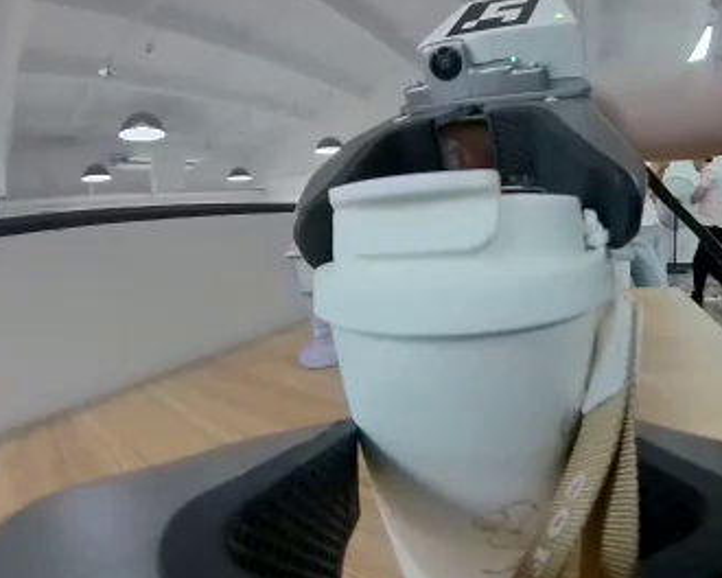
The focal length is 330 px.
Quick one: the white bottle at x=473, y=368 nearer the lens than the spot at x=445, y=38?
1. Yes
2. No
1

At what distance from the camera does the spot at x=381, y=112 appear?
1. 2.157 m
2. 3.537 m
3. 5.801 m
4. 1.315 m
3

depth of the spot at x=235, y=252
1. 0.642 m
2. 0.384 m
1

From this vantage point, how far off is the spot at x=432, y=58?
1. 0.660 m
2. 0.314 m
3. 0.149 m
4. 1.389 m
3

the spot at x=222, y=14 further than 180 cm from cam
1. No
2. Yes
2

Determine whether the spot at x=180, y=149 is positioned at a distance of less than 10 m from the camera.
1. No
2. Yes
2

